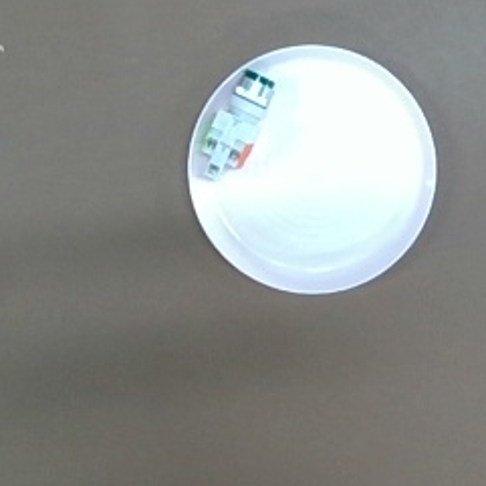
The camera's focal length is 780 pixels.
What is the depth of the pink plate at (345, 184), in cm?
57.7
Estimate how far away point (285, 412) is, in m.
0.62
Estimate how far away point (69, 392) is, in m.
0.62
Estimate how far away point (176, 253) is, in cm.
60.4
